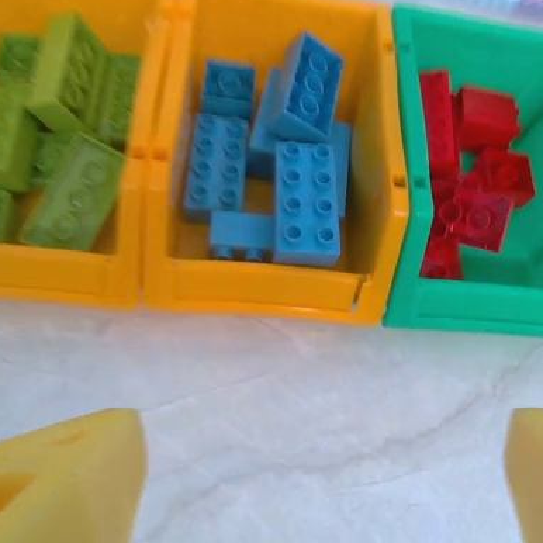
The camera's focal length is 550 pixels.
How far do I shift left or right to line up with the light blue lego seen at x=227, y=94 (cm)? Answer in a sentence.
To be in line with the light blue lego seen at x=227, y=94, the fingertips should slide 5.7 cm to the left.
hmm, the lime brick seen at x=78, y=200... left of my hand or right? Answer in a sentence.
To line up with the lime brick seen at x=78, y=200, the gripper must shift left.
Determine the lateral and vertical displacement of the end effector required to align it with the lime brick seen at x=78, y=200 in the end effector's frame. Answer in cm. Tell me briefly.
You'd move 12.6 cm to the left and 3.9 cm down.
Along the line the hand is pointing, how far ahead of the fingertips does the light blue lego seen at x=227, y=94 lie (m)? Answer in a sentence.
The forward offset of the light blue lego seen at x=227, y=94 from the gripper's fingertips along the gripper's axis is 0.270 m.
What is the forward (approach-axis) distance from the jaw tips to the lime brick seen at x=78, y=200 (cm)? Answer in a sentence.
Along where the gripper points, the separation between its tips and the lime brick seen at x=78, y=200 is 19.6 cm.
